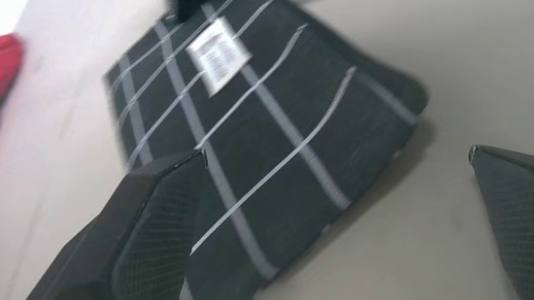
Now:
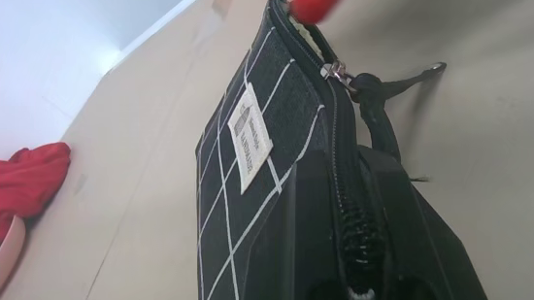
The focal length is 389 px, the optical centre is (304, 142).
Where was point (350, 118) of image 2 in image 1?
on the gripper
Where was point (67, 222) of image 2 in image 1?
[34, 96]
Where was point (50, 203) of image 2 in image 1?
[13, 87]
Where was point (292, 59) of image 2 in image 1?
moved
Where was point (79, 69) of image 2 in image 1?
out of view
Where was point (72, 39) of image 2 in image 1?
out of view
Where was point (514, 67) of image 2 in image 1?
out of view
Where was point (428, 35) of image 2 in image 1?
out of view
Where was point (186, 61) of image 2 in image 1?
out of view
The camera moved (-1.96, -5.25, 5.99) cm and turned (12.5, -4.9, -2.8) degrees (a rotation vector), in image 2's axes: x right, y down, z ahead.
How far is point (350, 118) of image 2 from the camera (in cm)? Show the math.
Same point in image 1: it moves with the camera, so can't triangulate
Depth by eye ≈ 10.7 cm
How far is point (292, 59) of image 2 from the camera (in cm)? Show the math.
Same point in image 1: it moved, so can't triangulate
Depth by eye ≈ 14.7 cm
